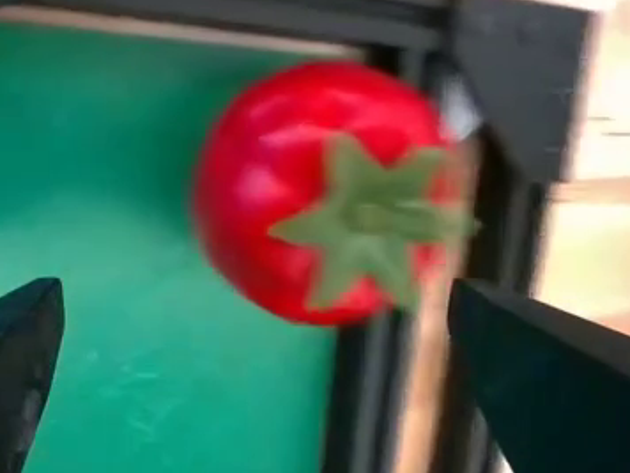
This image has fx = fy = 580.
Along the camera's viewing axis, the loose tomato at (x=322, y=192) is 5.8 inches out.
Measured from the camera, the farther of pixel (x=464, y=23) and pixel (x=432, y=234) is pixel (x=464, y=23).
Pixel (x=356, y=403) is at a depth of 9.3 inches.
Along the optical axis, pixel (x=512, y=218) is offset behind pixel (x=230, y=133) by 3.9 inches.
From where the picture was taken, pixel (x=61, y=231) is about 6.9 inches away.
